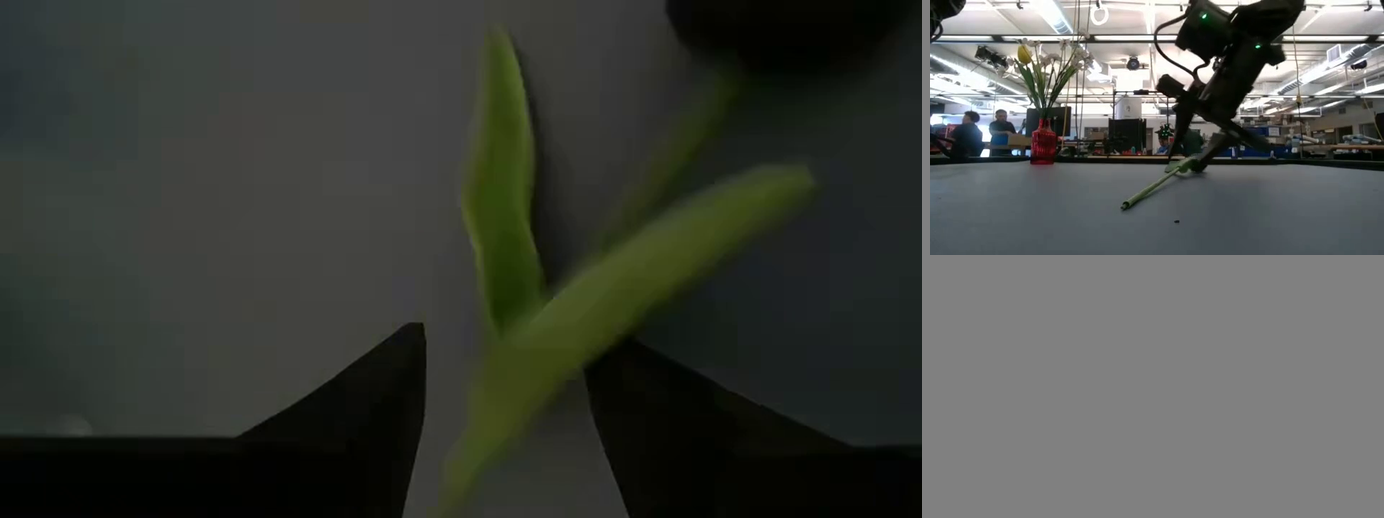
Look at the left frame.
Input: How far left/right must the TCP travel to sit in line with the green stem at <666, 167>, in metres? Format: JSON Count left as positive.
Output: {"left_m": -0.034}
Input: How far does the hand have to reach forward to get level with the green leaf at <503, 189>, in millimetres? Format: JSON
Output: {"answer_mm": 22}
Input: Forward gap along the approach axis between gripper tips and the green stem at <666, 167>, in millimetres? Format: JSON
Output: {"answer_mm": 8}
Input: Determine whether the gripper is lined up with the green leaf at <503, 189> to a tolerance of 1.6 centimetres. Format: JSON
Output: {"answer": false}
